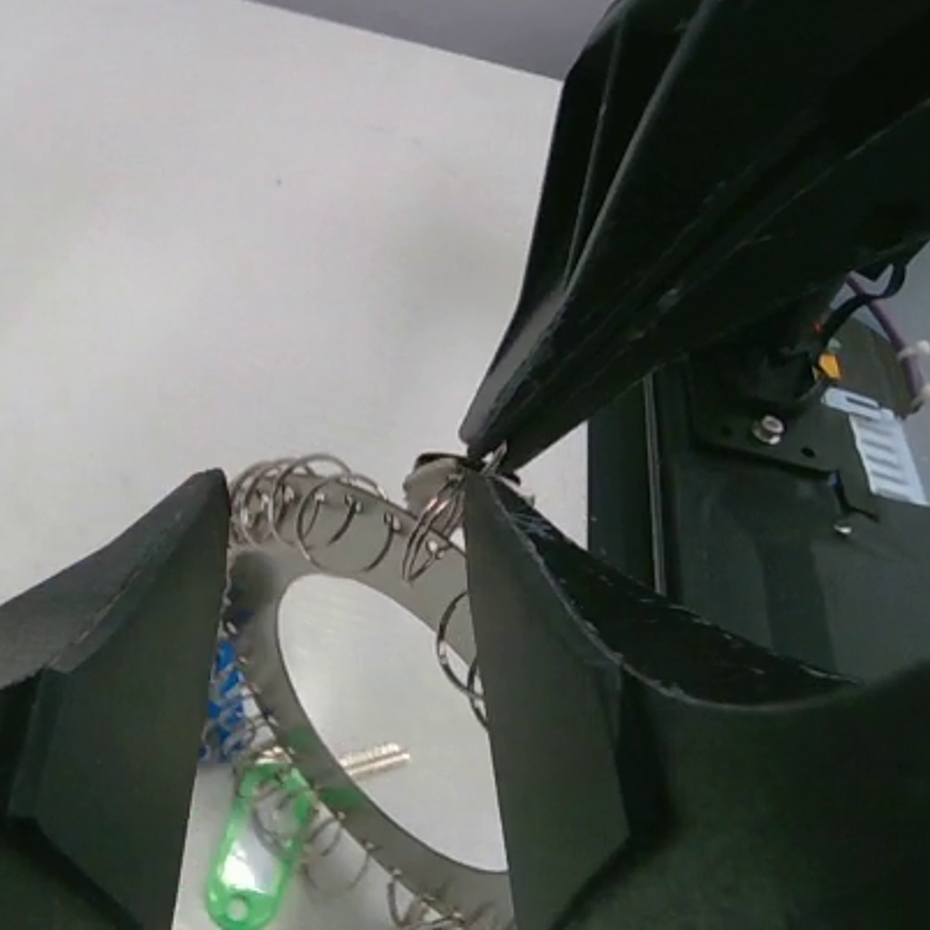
Determine if the green tag is positioned left of the end effector. Write 1 for yes and 0 for no.
=> 1
Can you tell how far the green tag is from the camera? Use a full sentence.
=> Seen from the camera, the green tag lies at a depth of 26.8 cm.
